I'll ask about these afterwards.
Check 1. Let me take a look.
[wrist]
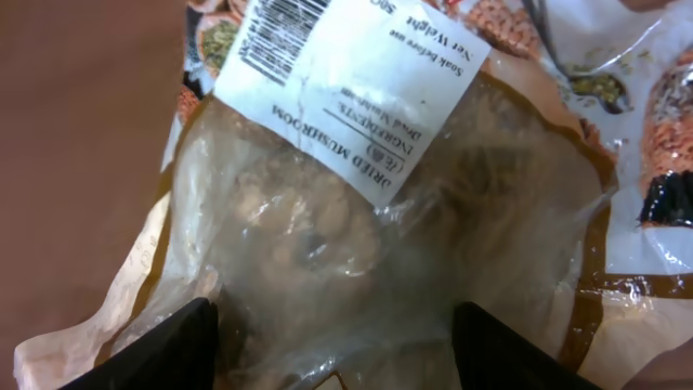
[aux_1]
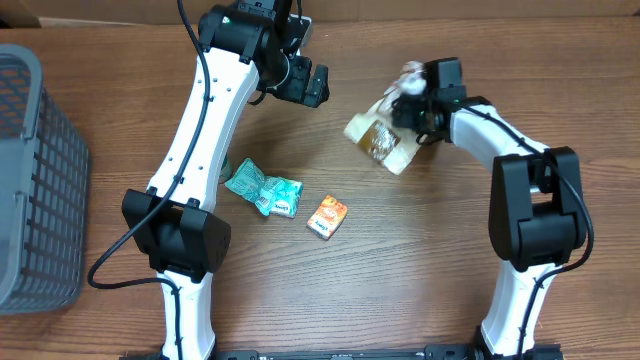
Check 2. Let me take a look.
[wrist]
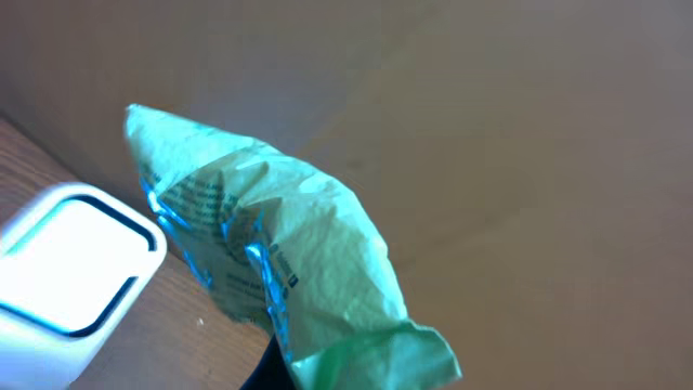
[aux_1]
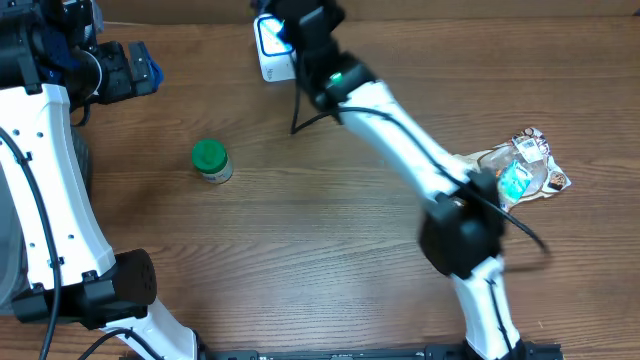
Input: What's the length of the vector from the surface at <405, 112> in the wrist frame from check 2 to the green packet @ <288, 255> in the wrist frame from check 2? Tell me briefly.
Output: roughly 18.5 centimetres
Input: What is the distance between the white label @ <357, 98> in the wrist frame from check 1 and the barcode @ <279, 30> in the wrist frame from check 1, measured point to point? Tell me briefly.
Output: That's roughly 3.0 centimetres.
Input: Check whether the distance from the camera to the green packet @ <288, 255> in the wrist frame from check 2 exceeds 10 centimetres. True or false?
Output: false
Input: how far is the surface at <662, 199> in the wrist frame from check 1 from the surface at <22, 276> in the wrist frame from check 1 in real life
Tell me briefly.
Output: Somewhere around 21.9 centimetres.
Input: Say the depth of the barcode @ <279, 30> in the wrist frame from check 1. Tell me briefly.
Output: The depth is 9.8 centimetres.
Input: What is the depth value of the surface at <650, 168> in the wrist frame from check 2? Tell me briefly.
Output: 21.9 centimetres, roughly.
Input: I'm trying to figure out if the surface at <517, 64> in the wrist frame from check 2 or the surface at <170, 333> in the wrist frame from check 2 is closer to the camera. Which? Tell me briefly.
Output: The surface at <517, 64> in the wrist frame from check 2 is closer to the camera.
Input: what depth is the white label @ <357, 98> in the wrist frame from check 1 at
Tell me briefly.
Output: It's roughly 9.4 centimetres from the lens.
